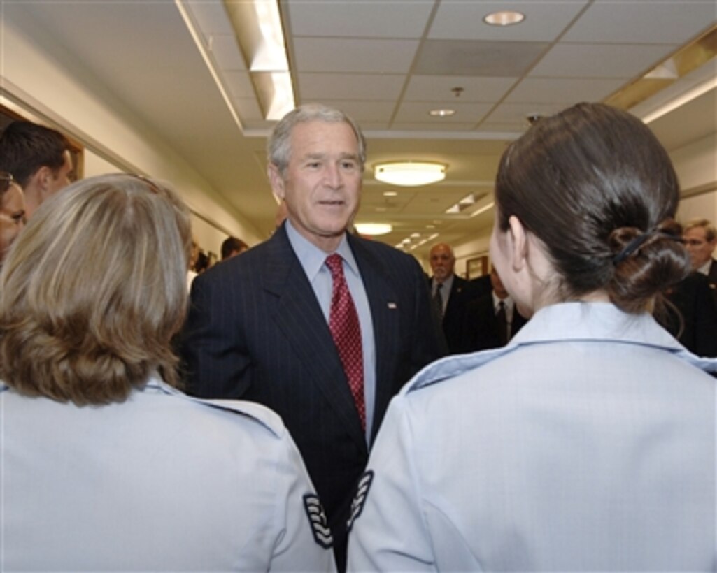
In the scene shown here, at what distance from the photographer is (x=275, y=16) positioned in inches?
183

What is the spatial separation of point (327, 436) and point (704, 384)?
3.48ft

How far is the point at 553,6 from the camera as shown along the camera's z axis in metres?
4.23

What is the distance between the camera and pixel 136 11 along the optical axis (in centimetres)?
409

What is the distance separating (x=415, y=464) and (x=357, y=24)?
410 cm

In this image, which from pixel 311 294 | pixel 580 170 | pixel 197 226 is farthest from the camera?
pixel 197 226

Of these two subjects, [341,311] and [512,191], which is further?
[341,311]

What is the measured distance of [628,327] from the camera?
0.91m

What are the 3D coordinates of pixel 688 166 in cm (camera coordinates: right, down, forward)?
(365, -132, 783)

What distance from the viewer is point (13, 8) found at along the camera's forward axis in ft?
12.7

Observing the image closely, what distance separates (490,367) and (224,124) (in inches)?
250

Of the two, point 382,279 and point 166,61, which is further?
point 166,61

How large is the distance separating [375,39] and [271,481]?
427 centimetres

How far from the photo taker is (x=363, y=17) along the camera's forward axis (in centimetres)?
441

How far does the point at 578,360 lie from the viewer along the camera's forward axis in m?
0.89

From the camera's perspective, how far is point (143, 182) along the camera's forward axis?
43.3 inches

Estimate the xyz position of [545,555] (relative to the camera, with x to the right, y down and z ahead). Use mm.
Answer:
(228, 328, 864)

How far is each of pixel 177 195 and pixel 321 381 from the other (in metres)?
0.77

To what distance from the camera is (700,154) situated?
755cm

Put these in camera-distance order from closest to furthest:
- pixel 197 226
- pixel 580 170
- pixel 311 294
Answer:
pixel 580 170
pixel 311 294
pixel 197 226

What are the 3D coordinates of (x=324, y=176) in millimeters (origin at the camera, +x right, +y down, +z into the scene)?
(-100, -327, 2104)

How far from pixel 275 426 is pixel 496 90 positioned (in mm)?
5480

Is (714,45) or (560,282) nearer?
(560,282)
